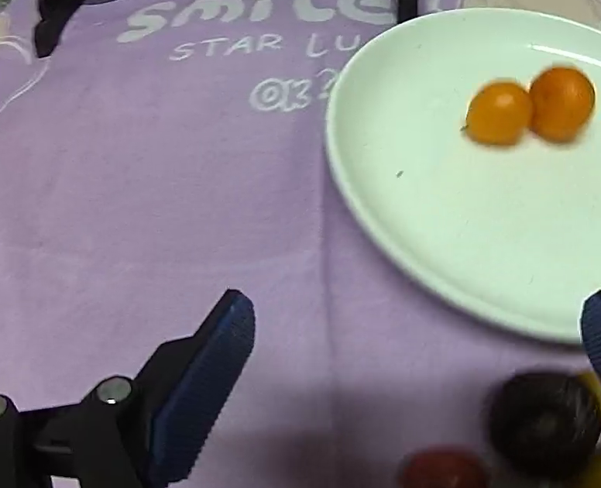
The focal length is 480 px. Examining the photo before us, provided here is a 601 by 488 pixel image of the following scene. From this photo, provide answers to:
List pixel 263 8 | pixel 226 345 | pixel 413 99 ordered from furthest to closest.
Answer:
pixel 263 8 > pixel 413 99 > pixel 226 345

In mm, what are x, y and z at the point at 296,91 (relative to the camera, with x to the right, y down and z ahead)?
(-5, -97, 297)

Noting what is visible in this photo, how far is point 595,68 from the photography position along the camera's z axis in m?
0.276

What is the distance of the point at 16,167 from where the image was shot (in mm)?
285

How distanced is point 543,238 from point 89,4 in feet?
1.543

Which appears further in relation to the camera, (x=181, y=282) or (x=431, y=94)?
(x=431, y=94)

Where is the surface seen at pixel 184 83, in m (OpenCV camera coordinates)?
(-0.084, -0.107, 0.313)

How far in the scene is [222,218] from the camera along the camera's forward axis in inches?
9.82

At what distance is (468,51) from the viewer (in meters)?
0.292

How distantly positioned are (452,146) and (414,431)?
0.528 ft

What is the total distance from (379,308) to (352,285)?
0.056 feet

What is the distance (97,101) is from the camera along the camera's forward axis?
1.029 ft

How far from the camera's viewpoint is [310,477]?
6.99 inches

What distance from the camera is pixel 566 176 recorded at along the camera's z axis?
0.784ft

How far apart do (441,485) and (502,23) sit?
0.978 ft

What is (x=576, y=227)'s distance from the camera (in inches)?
8.67

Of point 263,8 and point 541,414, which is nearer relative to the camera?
point 541,414

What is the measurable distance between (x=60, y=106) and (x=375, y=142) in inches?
9.32

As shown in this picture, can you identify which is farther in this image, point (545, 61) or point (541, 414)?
point (545, 61)

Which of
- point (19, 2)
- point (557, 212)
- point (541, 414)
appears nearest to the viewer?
point (541, 414)

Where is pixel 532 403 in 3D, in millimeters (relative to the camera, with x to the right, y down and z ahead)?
(82, 63, 157)

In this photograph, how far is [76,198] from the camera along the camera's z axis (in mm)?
267

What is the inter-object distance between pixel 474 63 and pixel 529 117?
0.072 metres
